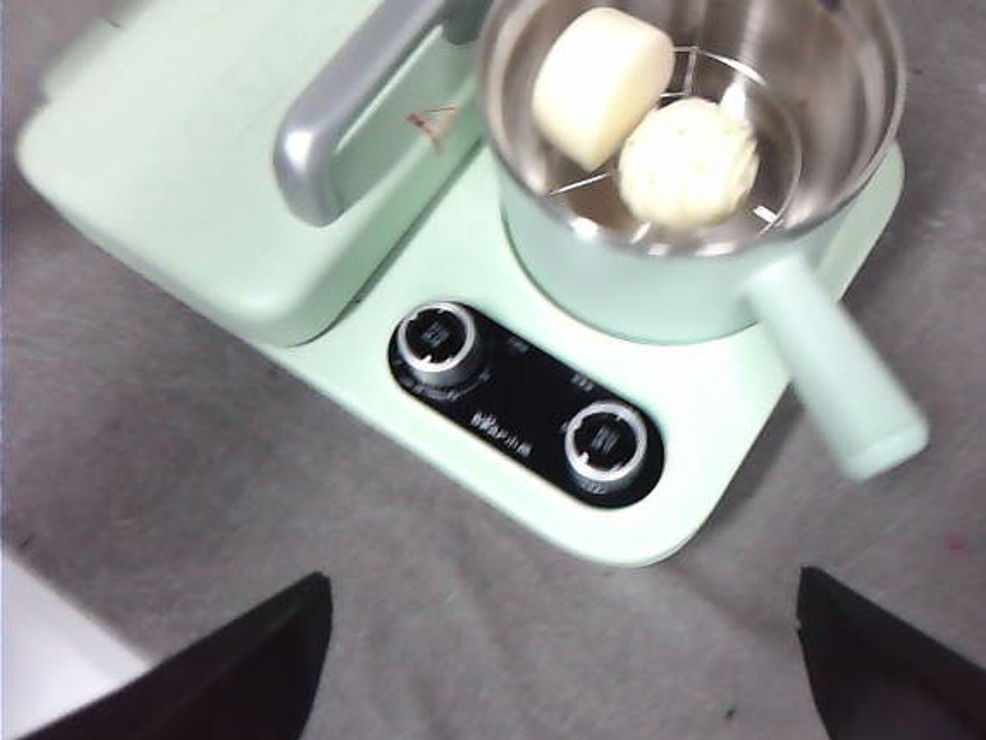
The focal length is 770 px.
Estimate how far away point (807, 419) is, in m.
0.388
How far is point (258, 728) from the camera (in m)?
0.099
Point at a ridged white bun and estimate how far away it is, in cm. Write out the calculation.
Location: (689, 164)
Opposite edges: (649, 220), (726, 112)
Apparent span = √((726 − 649)² + (220 − 112)²) = 133 px
Physical span ≈ 5.0 cm
Distance from the camera = focal length × physical span / apparent span = 770 × 5.0 / 133 = 28.9 cm
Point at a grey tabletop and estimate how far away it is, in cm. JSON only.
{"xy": [517, 689], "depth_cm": 35.2}
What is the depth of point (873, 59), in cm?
27.9
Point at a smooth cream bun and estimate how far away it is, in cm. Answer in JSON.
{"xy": [601, 85], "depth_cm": 29.9}
